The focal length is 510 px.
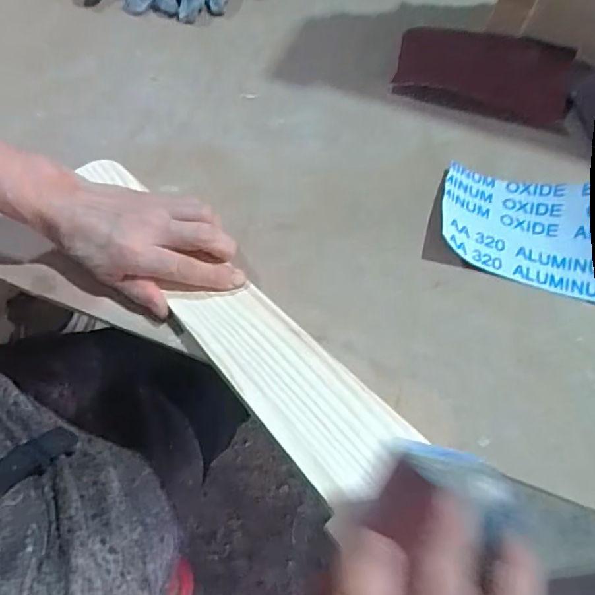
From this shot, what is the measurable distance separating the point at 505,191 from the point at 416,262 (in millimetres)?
109

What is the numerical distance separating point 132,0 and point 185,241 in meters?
0.341

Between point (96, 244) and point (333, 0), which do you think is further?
point (333, 0)

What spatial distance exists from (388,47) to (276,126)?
0.507 ft

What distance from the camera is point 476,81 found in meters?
0.470

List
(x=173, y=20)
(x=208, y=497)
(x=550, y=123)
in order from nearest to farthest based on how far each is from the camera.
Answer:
(x=550, y=123) → (x=173, y=20) → (x=208, y=497)

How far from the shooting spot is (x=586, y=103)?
0.468m

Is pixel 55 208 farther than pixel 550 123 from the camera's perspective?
No

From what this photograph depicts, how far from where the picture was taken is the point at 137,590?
0.417 metres

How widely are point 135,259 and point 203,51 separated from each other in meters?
0.281

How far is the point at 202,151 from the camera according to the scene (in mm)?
436

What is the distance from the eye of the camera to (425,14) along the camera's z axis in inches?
21.33

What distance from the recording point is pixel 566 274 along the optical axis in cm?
38.2

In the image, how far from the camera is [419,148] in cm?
44.1

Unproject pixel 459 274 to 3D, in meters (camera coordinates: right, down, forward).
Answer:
(0.120, -0.017, 0.381)

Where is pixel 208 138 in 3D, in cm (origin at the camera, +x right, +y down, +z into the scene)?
(-7.7, -13.7, 44.5)

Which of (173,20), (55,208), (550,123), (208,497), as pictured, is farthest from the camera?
(208,497)

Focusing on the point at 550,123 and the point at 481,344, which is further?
the point at 550,123

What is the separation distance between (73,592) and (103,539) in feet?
0.153

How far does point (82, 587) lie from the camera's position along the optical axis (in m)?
0.374

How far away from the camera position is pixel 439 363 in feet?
1.132

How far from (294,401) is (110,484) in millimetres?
232

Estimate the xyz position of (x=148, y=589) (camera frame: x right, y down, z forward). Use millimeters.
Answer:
(-124, 242, 427)
